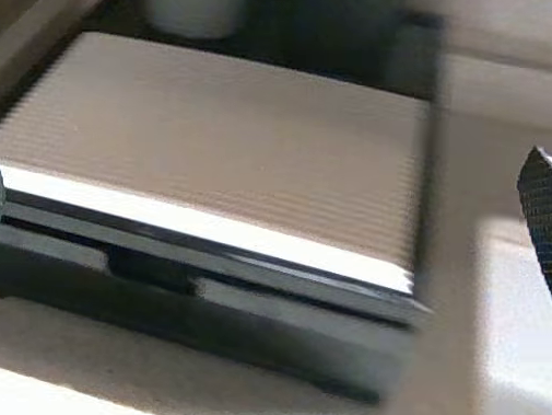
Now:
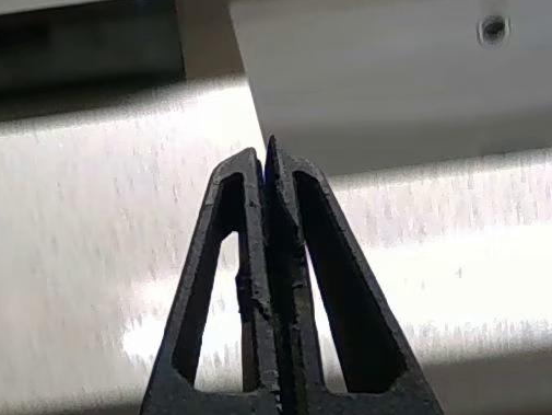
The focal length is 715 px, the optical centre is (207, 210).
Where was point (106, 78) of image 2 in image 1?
[262, 358]
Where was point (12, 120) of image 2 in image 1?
[100, 375]
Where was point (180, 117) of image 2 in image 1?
out of view
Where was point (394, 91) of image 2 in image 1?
out of view
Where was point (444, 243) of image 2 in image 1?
out of view
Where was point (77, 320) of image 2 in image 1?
out of view
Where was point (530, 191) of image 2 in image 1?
out of view
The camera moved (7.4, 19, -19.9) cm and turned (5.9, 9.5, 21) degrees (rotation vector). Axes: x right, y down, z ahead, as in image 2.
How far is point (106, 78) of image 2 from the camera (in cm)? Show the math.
Same point in image 1: (262, 358)
Lens distortion: small
Without the rotation = (262, 358) rotated by (-5.9, -9.5, -21) degrees = (210, 425)
Shift in y = 425 - 78 = 347 px
Pixels from centre = 425 - 210 = 215 px
Depth = (focal length * move down - pixels from centre * move ahead) / shift = (715 * 19 - 215 * (-19.9)) / 347 = (13585 - (-4278.5)) / 347 = 17863.5 / 347 = 51.5 cm
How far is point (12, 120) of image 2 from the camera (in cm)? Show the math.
Same point in image 1: (100, 375)
Lens distortion: small
Without the rotation = (100, 375) rotated by (-5.9, -9.5, -21) degrees = (58, 512)
Shift in y = 512 - 120 = 392 px
Pixels from centre = 512 - 210 = 302 px
Depth = (focal length * move down - pixels from centre * move ahead) / shift = (715 * 19 - 302 * (-19.9)) / 392 = (13585 - (-6009.8)) / 392 = 19594.8 / 392 = 50.0 cm
